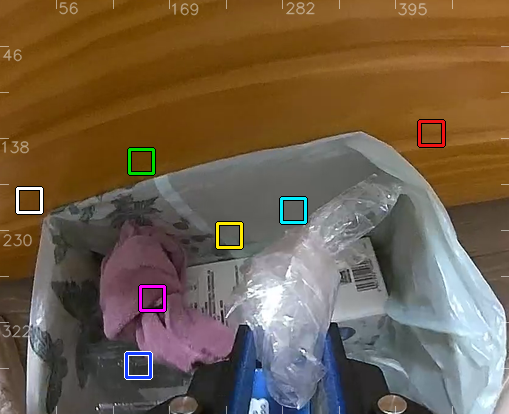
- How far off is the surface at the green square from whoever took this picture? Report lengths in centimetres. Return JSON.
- {"answer_cm": 21.3}
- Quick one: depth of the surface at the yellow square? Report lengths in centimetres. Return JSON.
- {"answer_cm": 27.6}
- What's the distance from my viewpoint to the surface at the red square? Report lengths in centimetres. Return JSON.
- {"answer_cm": 20.8}
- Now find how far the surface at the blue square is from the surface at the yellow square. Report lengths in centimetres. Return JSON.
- {"answer_cm": 12.7}
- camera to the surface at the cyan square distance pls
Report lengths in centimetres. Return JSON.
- {"answer_cm": 25.0}
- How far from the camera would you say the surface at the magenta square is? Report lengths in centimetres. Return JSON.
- {"answer_cm": 22.5}
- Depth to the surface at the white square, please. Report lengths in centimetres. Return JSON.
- {"answer_cm": 23.4}
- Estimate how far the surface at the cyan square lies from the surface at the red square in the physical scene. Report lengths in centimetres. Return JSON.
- {"answer_cm": 10.4}
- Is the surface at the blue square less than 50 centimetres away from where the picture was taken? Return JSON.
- {"answer": true}
